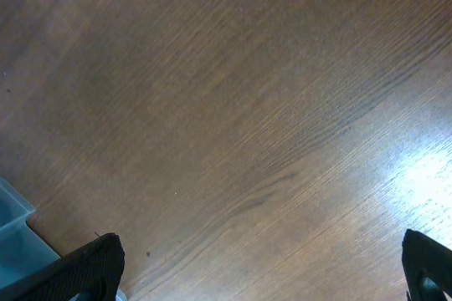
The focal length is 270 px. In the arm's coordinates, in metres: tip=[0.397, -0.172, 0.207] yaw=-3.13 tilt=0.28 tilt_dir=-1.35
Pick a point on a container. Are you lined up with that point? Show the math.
Container: pixel (7, 226)
Where the gripper would land: (264, 150)
Gap right in the image ≈ -0.314 m
Gap up in the image ≈ -0.098 m
Image right, in the arm's axes = (cos(yaw), sin(yaw)) = (cos(-3.13), sin(-3.13)) = (-1.000, -0.012)
Image up, in the arm's axes = (-sin(yaw), cos(yaw)) = (0.012, -1.000)
Move = gap right * image right + gap up * image up = -0.314 * (-1.000, -0.012) + (-0.098) * (0.012, -1.000) = (0.313, 0.102) m
New position = tip + move = (0.397, -0.172) + (0.313, 0.102) = (0.710, -0.070) m
Distance to move = sqrt(0.313^2 + 0.102^2) = 0.329 m
Lined up (within 0.02 m)? 0.329 >= 0.02, so no
